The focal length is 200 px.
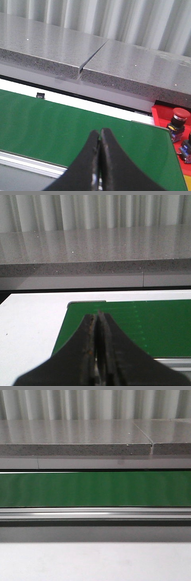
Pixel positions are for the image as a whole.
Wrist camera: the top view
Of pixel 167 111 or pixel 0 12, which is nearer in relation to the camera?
pixel 167 111

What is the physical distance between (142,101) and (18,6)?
2.933 feet

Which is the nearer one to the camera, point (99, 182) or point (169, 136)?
point (99, 182)

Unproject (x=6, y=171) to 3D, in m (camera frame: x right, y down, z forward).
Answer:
(-0.117, 0.100, 0.269)

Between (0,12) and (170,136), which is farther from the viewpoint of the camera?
(0,12)

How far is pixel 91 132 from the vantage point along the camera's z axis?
0.108 metres

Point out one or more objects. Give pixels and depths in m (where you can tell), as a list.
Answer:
- grey stone ledge (132,63)
- red tray (165,119): 0.555 m

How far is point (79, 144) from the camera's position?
297 millimetres

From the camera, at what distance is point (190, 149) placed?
15.43 inches

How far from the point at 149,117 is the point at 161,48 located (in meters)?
0.602

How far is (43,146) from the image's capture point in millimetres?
281

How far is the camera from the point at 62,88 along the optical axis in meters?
0.586

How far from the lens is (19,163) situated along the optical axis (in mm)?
259

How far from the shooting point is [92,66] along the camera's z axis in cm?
55.9

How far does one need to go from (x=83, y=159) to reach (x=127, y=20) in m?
1.040

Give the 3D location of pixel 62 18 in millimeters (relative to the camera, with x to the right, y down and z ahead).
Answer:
(-178, -413, 1057)

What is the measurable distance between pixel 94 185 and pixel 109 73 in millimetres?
479

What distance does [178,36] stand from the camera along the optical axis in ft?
3.277
